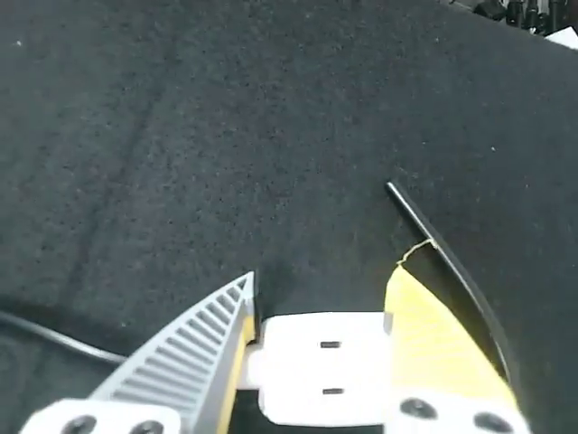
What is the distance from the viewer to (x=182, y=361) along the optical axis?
0.090 meters

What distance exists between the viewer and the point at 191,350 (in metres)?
0.093

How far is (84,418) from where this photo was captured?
0.071 m

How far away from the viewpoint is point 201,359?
91 millimetres

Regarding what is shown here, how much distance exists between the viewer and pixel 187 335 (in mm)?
97

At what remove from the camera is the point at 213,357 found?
9.1 cm

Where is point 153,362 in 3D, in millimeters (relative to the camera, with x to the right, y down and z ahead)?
(-27, 32, 89)

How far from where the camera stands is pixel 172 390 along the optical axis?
3.26 inches

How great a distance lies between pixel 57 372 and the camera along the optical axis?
120mm

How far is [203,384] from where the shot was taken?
0.277 ft
